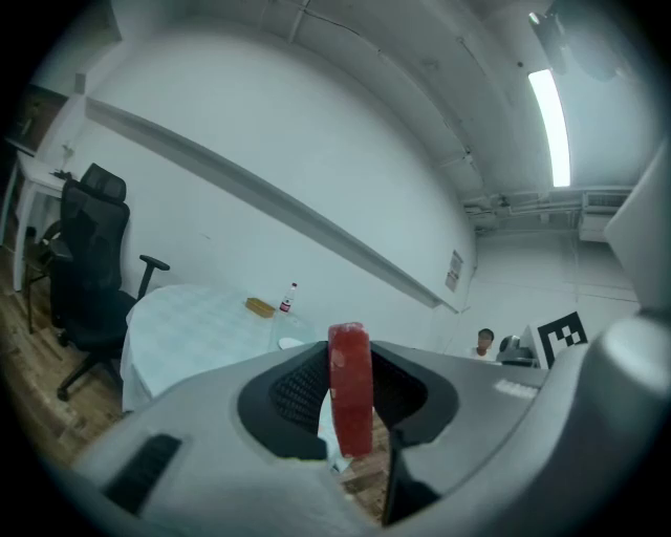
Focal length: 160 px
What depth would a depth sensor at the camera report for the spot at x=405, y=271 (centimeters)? 163
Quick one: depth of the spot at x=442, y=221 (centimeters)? 192
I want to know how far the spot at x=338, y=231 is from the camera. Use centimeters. 136
